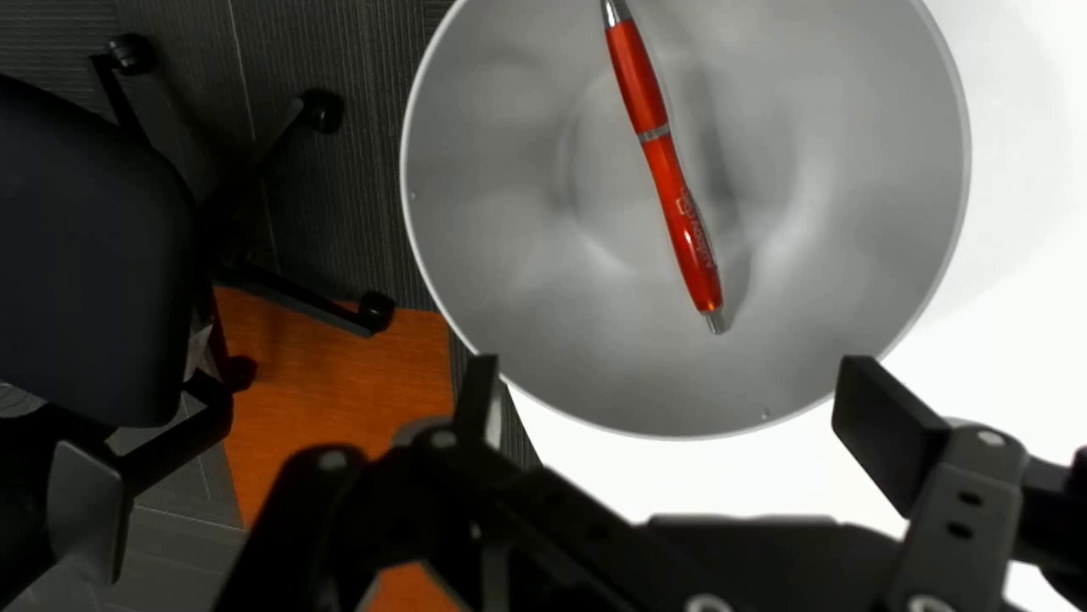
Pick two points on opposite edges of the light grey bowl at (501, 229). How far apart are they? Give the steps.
Actual size ≈ 17.3 cm
Opposite edges: (405, 219), (962, 219)
Size in pixels = 962 - 405 = 557 px
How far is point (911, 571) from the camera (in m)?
0.07
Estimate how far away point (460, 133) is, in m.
0.21
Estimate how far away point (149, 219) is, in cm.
67.7
